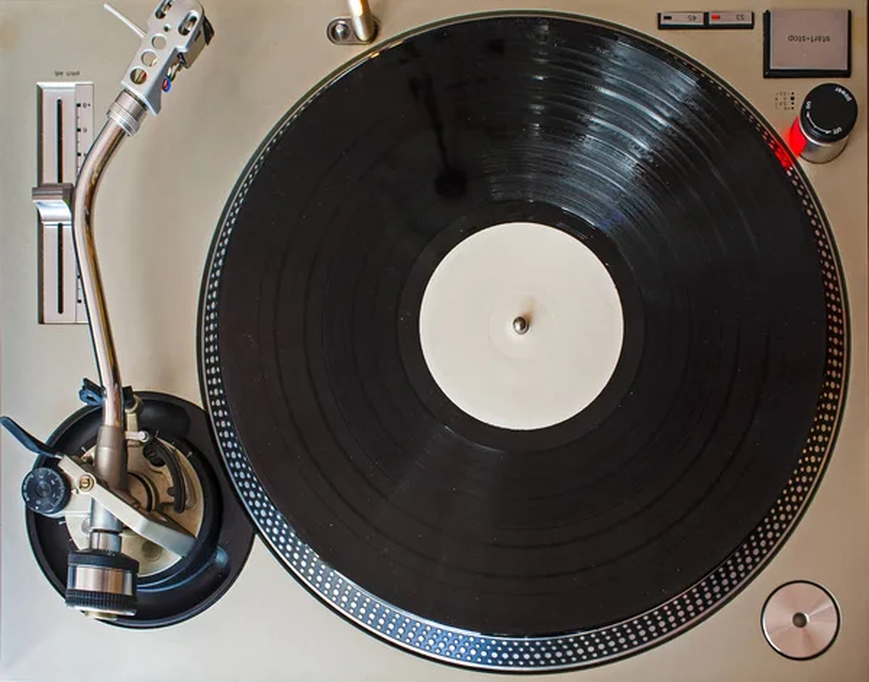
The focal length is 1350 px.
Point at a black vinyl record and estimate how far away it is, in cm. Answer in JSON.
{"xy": [567, 484], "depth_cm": 62.6}
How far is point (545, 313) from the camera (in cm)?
65.7
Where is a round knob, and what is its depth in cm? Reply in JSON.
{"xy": [824, 122], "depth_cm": 64.3}
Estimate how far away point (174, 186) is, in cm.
68.4
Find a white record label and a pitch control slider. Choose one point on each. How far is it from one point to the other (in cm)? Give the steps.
White record label: at (522, 326), depth ≈ 65.1 cm
Pitch control slider: at (48, 196), depth ≈ 65.6 cm
Offset across the image ≈ 23.9 cm
Depth offset = 65.6 - 65.1 = 0.5 cm
Distance = sqrt(offset across the image^2 + depth offset^2) = sqrt(23.9^2 + 0.5^2) = 23.9 cm
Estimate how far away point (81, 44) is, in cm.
69.3
